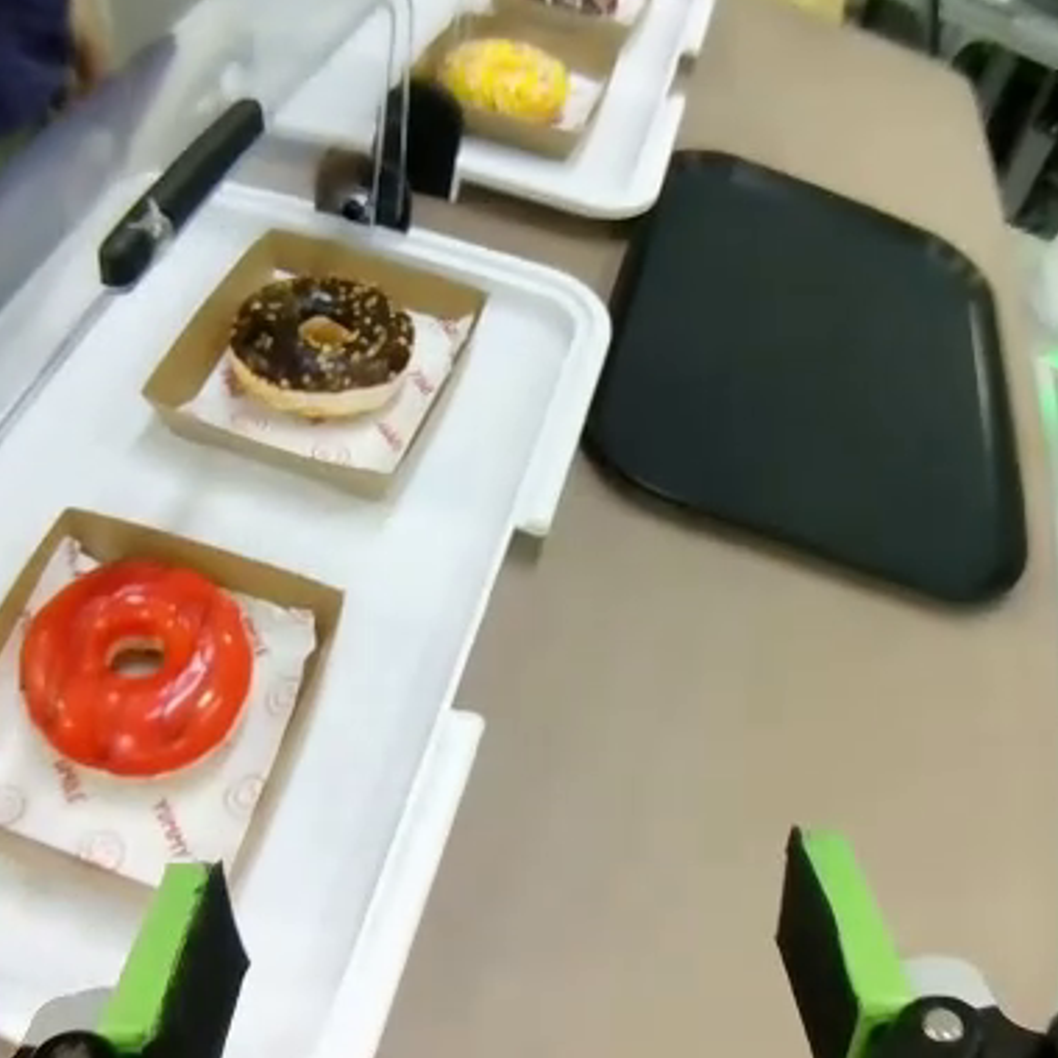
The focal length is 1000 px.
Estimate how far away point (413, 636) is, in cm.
43.2
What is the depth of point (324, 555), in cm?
44.9
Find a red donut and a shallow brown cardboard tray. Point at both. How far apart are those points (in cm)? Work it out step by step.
Red donut: pixel (107, 719), depth ≈ 35.6 cm
Shallow brown cardboard tray: pixel (416, 288), depth ≈ 52.7 cm
Difference across the image ≈ 24.0 cm
Depth difference = 52.7 - 35.6 = 17.1 cm
Total distance = sqrt(difference across the image^2 + depth difference^2) = sqrt(24.0^2 + 17.1^2) = 29.5 cm
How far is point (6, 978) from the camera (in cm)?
32.3
